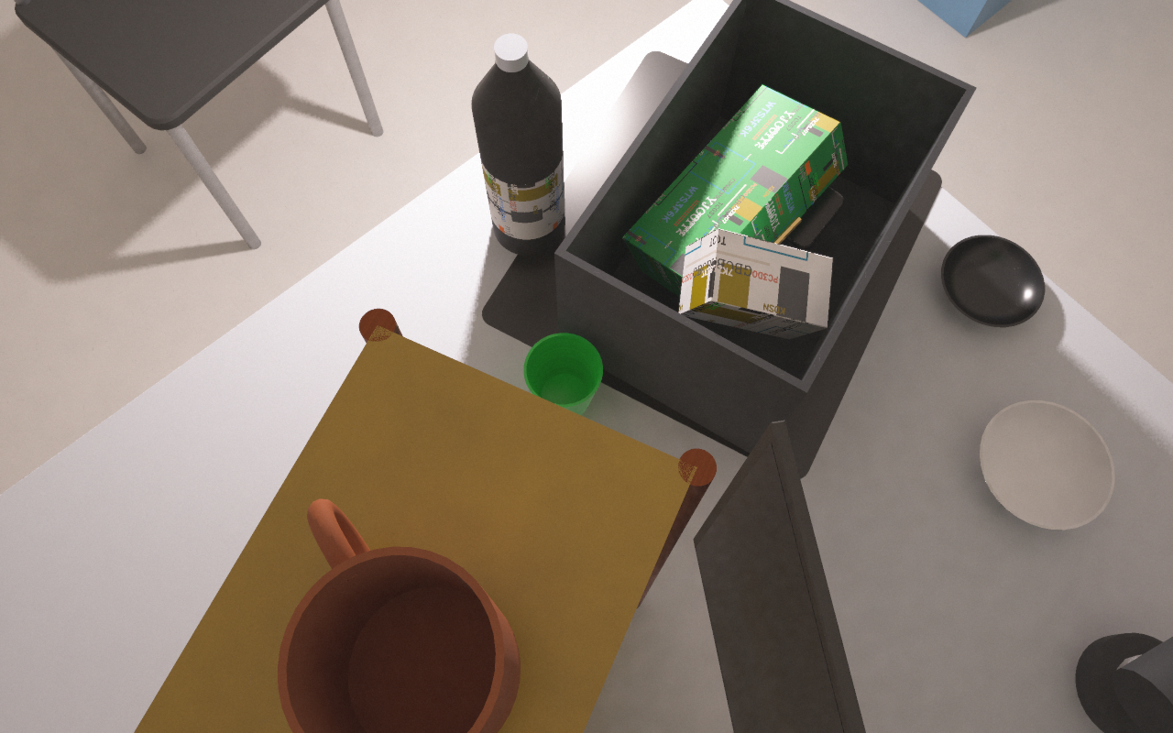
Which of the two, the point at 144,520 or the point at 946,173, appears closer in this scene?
the point at 144,520

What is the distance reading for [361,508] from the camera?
41.3 centimetres

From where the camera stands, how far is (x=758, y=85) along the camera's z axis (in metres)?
1.058

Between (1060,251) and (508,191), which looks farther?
(1060,251)

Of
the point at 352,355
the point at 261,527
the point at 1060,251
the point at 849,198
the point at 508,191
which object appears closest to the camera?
the point at 261,527

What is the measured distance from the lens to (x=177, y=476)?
97.6cm

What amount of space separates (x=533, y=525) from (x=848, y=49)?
2.387 ft

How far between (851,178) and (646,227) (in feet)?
1.098

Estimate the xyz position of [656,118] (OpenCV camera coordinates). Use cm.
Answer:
(6.9, -24.4, 88.3)

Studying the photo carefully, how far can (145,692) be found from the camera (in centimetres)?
89.8

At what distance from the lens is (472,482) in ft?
1.370

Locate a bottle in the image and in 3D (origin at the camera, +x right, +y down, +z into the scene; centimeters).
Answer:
(520, 149), at (-6.4, -21.0, 87.2)

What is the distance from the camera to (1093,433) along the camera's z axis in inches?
38.08

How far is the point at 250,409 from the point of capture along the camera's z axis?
1005 mm

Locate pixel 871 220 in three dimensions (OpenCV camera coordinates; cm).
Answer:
(34.6, -17.8, 109.2)

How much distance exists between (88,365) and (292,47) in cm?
88.0

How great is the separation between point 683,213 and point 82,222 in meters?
1.618

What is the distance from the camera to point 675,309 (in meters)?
1.045
